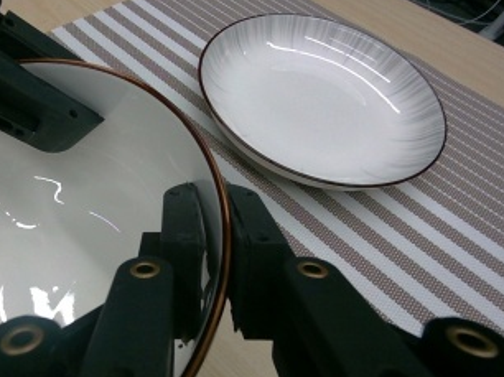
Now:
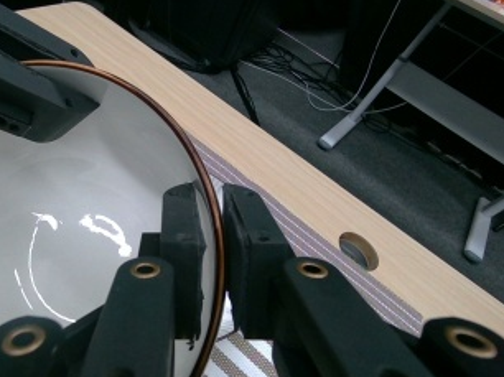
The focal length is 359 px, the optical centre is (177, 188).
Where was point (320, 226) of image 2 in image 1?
[496, 95]
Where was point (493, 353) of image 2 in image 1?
on the gripper
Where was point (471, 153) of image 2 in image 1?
out of view
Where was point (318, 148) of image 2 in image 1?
hidden
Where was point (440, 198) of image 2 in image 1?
out of view
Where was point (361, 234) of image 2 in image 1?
out of view
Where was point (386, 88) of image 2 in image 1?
out of view
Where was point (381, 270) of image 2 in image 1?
out of view
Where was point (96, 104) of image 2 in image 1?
moved
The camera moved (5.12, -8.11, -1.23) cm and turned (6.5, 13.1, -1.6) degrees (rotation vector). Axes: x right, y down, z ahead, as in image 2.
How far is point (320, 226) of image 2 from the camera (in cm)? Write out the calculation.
Same point in image 1: (496, 95)
Lens distortion: small
Without the rotation = (496, 95) rotated by (-6.5, -13.1, 1.6) degrees = (369, 154)
Shift in y = 154 - 226 = -72 px
Pixels from centre = 154 - 188 = -34 px
Depth = (focal length · move down - pixels from centre · move ahead) / shift = (359 · (-8.11) - (-34) · (-1.23)) / (-72) = (-2911.49 - 41.82) / (-72) = -2953.31 / (-72) = 41.0 cm
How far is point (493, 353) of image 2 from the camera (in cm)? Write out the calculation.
Same point in image 1: it moves with the camera, so can't triangulate
Estimated depth ≈ 4.8 cm
